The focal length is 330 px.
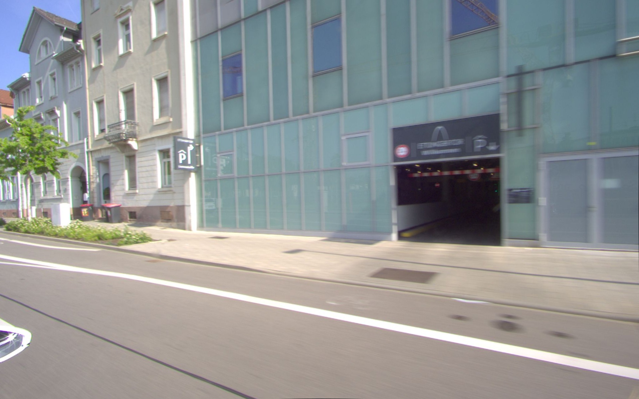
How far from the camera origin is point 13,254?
34.3 feet

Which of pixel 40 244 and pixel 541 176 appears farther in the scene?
pixel 40 244

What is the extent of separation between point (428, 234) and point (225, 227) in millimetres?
9152

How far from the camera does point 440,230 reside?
47.2 feet

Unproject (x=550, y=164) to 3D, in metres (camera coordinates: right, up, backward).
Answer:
(6.14, 1.06, -8.70)

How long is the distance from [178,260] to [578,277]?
31.5ft

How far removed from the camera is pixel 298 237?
1285cm

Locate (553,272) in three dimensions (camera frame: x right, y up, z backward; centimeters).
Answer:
(471, -130, -657)

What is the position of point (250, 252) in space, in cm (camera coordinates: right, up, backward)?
(-213, -138, -1002)

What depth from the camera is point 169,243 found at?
12223mm

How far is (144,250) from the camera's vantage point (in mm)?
10677

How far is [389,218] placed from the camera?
11116 millimetres

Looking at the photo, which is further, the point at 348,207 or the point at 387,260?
the point at 348,207

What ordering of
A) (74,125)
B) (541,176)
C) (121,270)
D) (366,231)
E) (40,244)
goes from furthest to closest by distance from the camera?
(74,125) → (40,244) → (366,231) → (541,176) → (121,270)

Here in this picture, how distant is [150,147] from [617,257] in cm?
1997

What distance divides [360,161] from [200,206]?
894cm

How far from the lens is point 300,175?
42.8 feet

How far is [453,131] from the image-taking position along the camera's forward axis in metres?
9.94

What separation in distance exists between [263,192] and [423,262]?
26.6 ft

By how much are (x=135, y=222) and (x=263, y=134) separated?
10.7 m

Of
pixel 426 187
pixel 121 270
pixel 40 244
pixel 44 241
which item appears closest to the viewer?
pixel 121 270

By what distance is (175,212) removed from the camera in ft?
56.3

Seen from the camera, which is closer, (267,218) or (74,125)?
(267,218)
